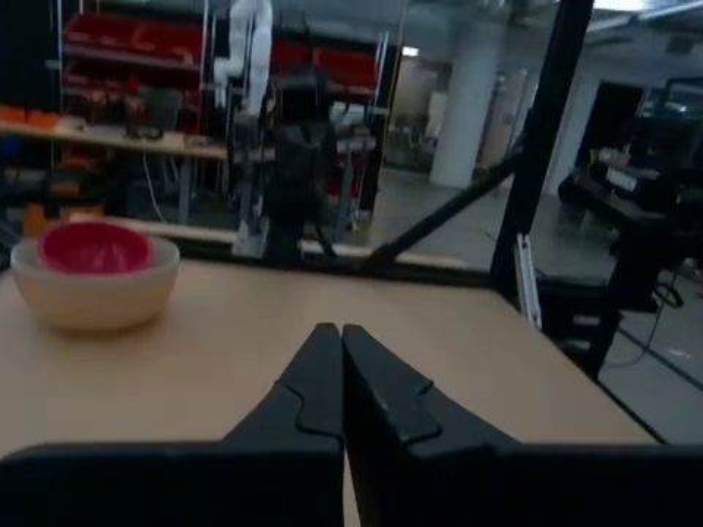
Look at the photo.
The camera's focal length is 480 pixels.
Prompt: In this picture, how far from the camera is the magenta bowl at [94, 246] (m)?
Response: Roughly 0.524 m.

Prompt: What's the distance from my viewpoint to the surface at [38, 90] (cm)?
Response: Roughly 327.6 cm.

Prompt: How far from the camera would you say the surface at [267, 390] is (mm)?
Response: Roughly 450 mm.

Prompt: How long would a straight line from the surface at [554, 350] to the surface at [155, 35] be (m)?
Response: Roughly 3.581 m.

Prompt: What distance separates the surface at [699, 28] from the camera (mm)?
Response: Roughly 4862 mm.

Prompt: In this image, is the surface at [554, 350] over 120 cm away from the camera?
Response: No.

